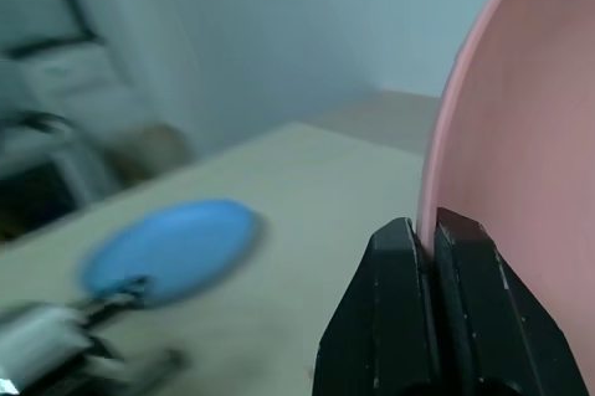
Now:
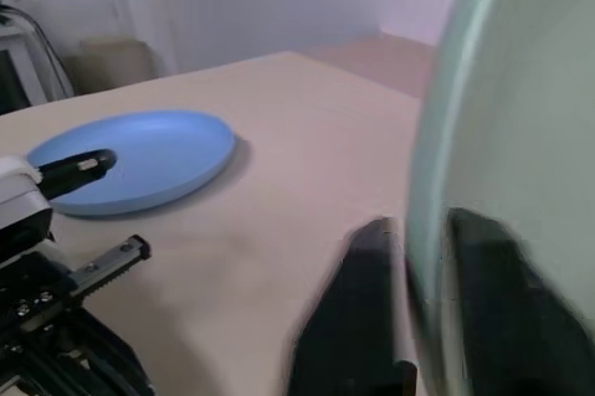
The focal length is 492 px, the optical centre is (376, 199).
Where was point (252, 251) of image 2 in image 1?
[274, 323]
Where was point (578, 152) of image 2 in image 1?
hidden
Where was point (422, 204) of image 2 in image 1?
moved
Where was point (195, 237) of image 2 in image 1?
[225, 317]
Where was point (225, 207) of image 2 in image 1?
[249, 286]
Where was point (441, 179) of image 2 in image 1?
moved
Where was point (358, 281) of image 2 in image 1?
on the gripper
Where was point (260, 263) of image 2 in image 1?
[281, 334]
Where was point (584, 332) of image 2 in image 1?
on the gripper
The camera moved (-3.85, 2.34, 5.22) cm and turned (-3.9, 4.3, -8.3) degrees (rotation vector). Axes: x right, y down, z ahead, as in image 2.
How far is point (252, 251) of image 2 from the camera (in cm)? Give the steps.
Match in image 1: (274, 323)
Lens distortion: small
With the camera's turn undone = (274, 323) rotated by (3.9, -4.3, 8.3) degrees = (222, 271)
Shift in x = 222 - 252 = -30 px
Pixels from centre = 222 - 376 = -154 px
Depth = (focal length · move right - pixels from centre · move ahead) / shift = (492 · (-3.85) - (-154) · 5.22) / (-30) = (-1894.2 - (-803.88)) / (-30) = -1090.32 / (-30) = 36.3 cm
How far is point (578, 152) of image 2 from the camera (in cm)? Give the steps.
Match in image 1: hidden, so can't triangulate
Depth by eye ≈ 13.0 cm
